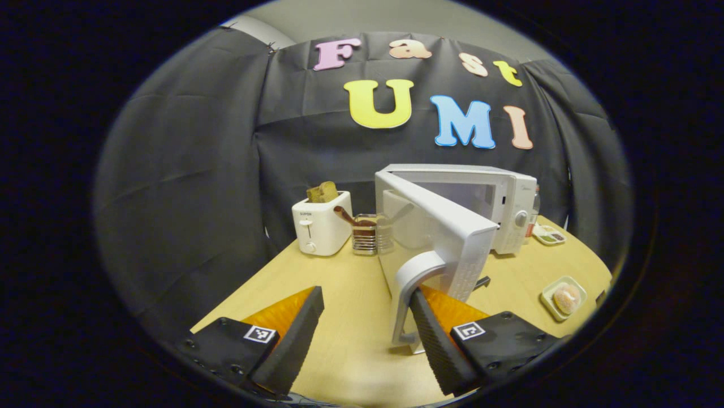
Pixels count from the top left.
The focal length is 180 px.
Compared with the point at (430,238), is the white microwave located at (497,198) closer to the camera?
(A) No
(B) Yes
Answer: A
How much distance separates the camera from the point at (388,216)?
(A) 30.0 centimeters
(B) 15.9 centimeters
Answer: A
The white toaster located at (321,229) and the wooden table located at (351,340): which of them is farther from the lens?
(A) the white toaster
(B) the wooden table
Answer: A
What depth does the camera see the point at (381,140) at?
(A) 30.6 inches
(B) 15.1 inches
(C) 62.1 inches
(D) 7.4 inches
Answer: A
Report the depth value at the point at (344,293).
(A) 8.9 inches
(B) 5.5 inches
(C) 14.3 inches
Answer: C
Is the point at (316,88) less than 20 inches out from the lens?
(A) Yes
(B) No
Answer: B
